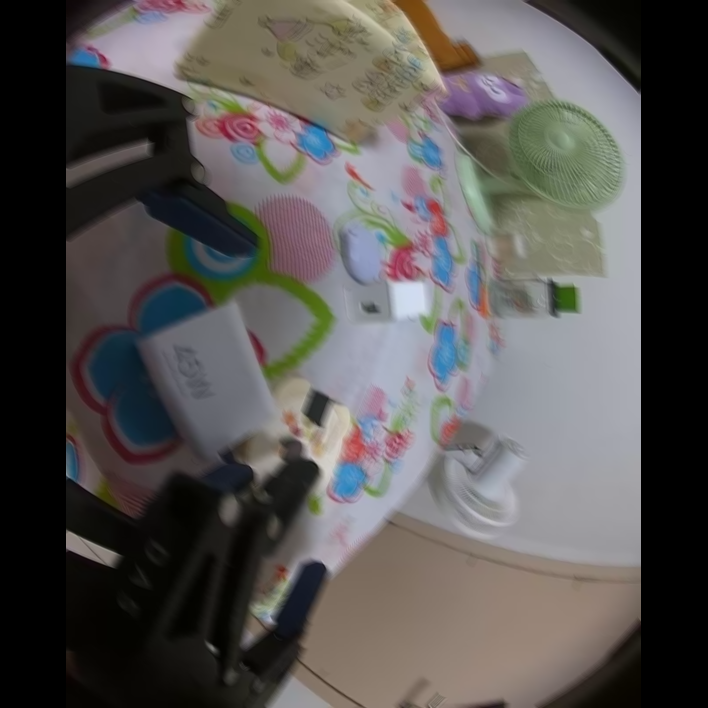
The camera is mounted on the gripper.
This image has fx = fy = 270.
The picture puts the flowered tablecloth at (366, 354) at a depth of 0.20 metres.
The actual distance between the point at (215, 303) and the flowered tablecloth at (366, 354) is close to 0.12 metres.
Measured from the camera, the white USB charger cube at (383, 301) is 0.17 metres away.
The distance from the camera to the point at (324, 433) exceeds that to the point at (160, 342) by 0.08 metres.
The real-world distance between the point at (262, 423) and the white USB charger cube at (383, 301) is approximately 0.10 metres.
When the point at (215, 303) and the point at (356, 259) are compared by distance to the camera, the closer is the point at (215, 303).
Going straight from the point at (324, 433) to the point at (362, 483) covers 0.08 metres.
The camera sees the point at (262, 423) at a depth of 0.12 metres.
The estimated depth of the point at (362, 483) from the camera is 0.21 metres.
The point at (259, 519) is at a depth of 0.07 metres.
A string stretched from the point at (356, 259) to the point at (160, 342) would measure 0.14 metres.
